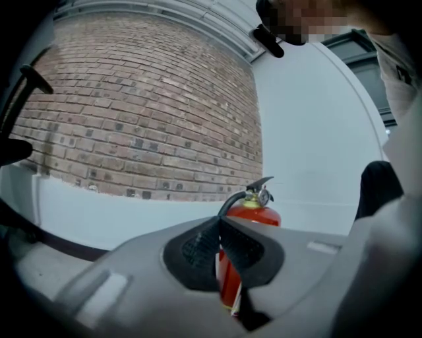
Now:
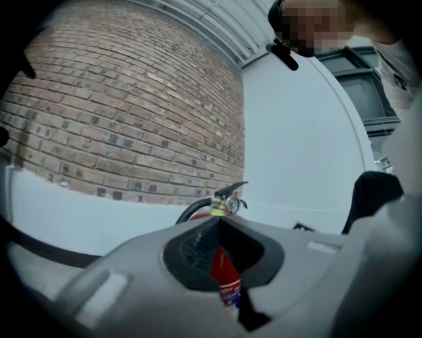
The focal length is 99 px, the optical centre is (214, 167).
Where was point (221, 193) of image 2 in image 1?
[253, 187]
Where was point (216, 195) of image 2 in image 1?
[248, 188]
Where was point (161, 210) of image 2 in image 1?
[188, 206]
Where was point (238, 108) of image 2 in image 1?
[252, 104]
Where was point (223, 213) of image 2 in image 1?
[256, 204]
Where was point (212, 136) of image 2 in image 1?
[230, 135]
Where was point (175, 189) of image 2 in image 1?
[199, 186]
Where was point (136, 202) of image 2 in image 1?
[164, 201]
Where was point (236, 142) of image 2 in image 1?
[253, 139]
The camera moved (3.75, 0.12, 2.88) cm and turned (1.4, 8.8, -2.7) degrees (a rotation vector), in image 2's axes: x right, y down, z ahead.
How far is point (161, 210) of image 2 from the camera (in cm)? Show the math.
In image 1: (188, 206)
Lens distortion: too large to triangulate
Estimated depth ~ 44.6 cm
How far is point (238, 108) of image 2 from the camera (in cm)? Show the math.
In image 1: (252, 104)
Lens distortion: too large to triangulate
Estimated depth ~ 105.7 cm
